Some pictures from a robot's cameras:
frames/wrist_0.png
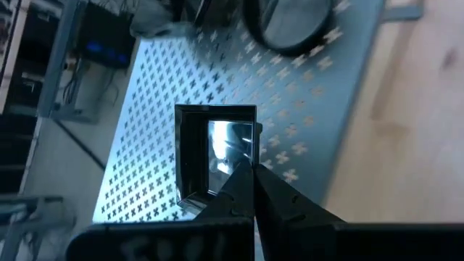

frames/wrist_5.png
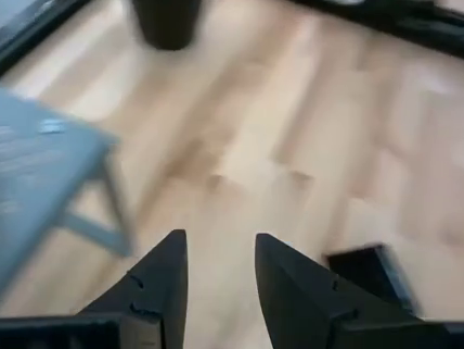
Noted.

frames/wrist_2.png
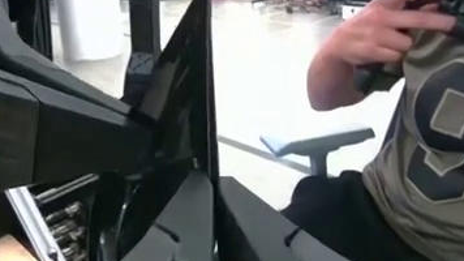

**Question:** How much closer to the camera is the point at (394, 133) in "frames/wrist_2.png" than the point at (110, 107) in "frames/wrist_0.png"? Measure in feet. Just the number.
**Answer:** 4.6

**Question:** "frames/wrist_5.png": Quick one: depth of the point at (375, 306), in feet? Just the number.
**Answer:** 0.2

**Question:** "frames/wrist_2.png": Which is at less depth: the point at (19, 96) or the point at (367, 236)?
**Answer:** point at (19, 96)

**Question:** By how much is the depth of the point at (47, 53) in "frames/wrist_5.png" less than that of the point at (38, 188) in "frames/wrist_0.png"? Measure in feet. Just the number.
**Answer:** 8.5

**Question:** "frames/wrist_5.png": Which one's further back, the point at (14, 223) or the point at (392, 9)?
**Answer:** point at (392, 9)

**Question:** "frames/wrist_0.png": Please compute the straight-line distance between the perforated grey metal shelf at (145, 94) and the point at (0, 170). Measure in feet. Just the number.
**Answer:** 13.7

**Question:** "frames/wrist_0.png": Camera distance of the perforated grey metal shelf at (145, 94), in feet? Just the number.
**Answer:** 0.8

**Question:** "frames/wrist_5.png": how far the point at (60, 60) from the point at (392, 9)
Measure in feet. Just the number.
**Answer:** 1.5

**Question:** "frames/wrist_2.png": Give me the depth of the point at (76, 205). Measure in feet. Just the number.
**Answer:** 1.8

